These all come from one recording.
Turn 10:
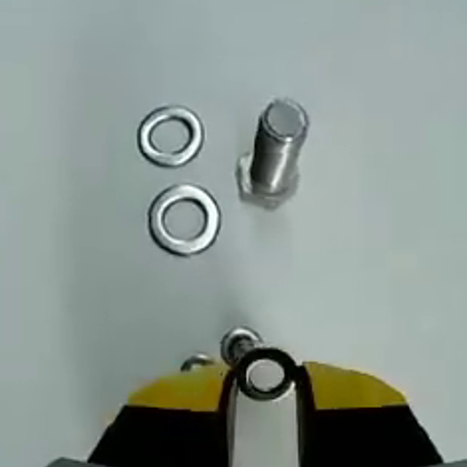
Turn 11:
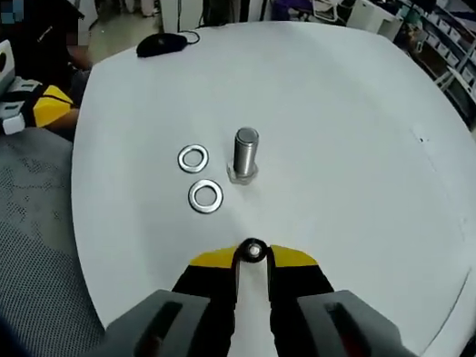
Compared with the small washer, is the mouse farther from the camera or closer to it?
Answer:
Farther.
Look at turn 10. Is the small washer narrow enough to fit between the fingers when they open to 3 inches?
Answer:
Yep.
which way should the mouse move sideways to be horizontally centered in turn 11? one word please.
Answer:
Right.
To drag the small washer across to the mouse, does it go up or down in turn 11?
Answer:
Up.
